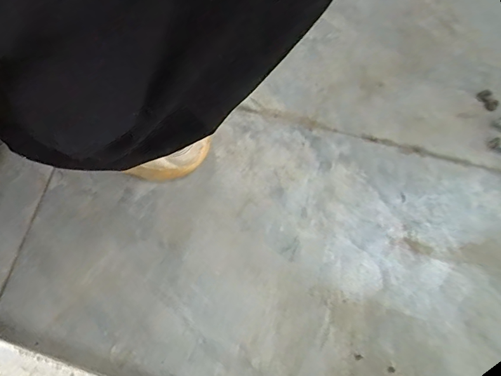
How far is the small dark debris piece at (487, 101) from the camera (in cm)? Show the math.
Edges: (480, 91), (496, 109)
Physical span ≈ 2.9 cm
Span in pixels = √((496 - 480)² + (109 - 91)²) = 24 px
Focal length ≈ 430 px
Distance from the camera = focal length · physical span / span in pixels = 430 · 2.9 / 24 = 52.0 cm
